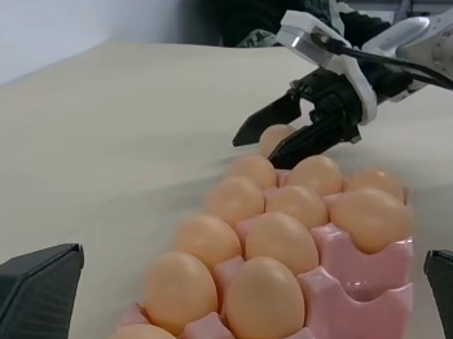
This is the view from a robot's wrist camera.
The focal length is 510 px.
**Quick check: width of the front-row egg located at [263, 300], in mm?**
Somewhere near 38 mm.

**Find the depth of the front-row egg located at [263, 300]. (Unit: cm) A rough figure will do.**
About 24 cm from the camera.

